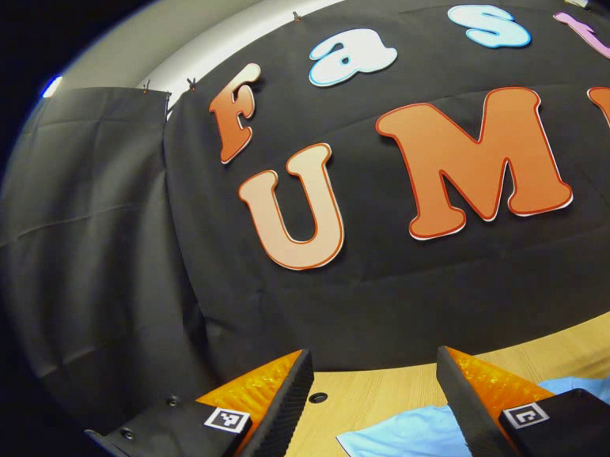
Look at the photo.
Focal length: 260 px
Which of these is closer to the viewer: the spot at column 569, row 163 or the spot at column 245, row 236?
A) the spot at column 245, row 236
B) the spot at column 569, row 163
B
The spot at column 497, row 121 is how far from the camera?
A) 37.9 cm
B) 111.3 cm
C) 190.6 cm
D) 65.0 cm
A
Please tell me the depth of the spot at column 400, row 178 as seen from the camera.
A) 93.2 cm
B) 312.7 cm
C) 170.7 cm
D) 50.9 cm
D
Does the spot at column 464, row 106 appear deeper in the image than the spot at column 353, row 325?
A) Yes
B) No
B
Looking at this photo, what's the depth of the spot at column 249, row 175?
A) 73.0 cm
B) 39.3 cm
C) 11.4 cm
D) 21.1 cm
A
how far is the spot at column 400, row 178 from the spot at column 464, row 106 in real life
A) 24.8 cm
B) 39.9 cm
A
